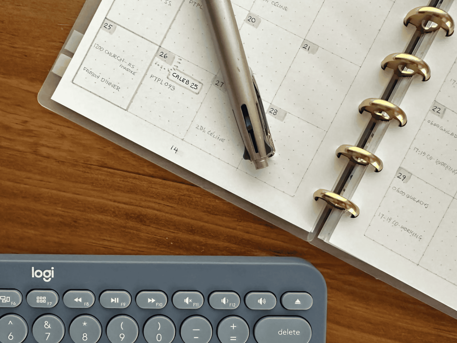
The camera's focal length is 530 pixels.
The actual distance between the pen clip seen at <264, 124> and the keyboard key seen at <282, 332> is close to 10.3 cm.
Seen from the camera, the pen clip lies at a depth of 26.8 cm.
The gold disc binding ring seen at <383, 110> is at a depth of 26.6 cm.
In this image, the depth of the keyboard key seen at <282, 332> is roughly 25.0 cm.
